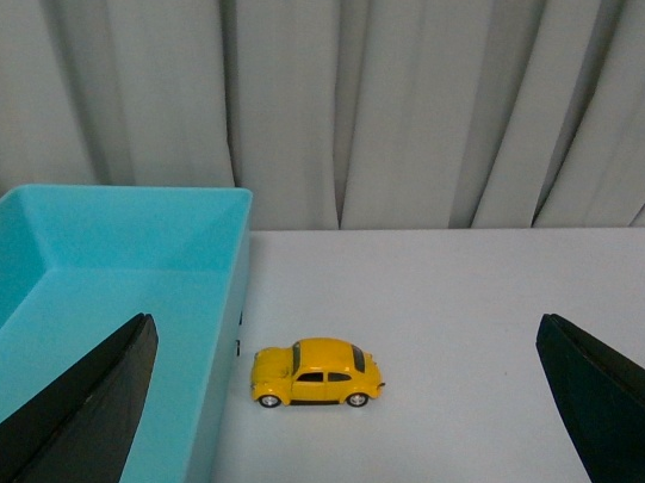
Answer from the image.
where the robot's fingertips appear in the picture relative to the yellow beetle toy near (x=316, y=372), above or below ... Above.
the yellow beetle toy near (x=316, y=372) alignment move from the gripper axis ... Right by 0.6 centimetres / down by 21.0 centimetres.
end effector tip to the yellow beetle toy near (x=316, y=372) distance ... 27.1 centimetres.
